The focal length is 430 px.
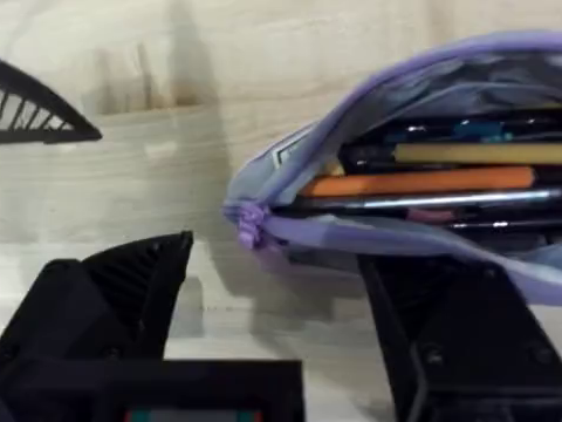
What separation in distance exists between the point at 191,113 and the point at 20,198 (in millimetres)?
158

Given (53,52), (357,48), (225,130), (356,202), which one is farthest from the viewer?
(53,52)

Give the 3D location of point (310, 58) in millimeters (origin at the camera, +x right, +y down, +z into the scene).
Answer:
(18, -95, 264)

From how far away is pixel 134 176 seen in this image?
0.988 feet

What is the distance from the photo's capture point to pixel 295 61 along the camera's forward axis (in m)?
0.266

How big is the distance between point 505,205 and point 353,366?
0.134 m

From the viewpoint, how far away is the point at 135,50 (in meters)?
0.292

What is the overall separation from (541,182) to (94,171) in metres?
0.283

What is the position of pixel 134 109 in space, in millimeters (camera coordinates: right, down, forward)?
(-103, -71, 296)

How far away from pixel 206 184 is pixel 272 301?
90 mm

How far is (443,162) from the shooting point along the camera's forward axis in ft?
0.739

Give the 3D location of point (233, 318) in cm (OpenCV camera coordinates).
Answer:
(-3.3, 7.3, 29.3)

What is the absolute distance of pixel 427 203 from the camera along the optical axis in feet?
0.742

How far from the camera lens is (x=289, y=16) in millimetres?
264

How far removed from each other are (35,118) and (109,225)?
13.0cm

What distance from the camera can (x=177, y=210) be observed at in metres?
0.296

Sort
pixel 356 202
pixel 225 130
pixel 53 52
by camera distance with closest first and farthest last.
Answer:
pixel 356 202, pixel 225 130, pixel 53 52

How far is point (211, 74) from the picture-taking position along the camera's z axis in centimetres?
28.0

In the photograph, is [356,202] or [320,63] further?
[320,63]

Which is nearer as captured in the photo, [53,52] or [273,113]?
[273,113]

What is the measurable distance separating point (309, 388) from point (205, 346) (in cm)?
7.7

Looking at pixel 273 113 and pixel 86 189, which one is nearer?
pixel 273 113

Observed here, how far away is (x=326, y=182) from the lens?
0.759 feet
